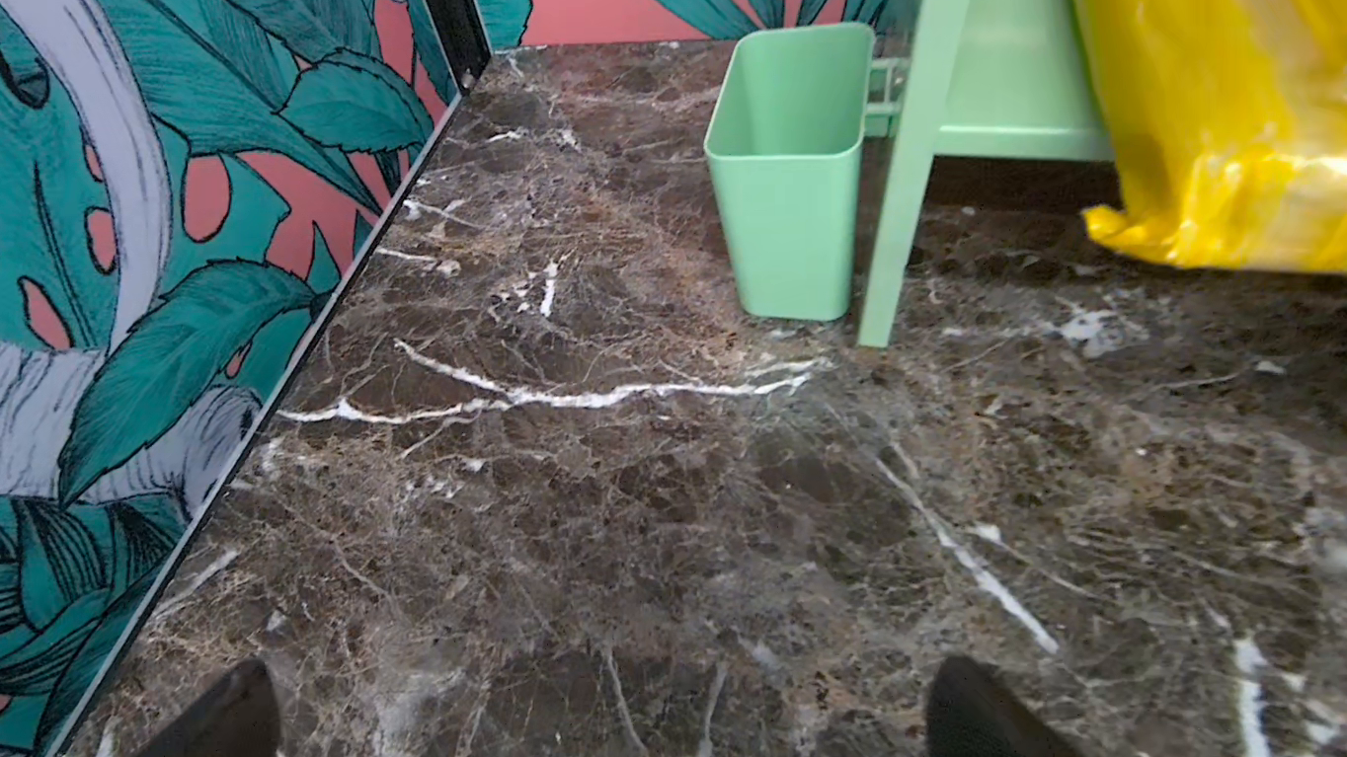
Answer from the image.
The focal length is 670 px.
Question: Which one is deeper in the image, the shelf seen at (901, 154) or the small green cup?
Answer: The small green cup.

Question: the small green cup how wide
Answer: ~0.058 metres.

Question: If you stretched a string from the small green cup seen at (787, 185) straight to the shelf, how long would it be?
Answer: ~0.046 metres.

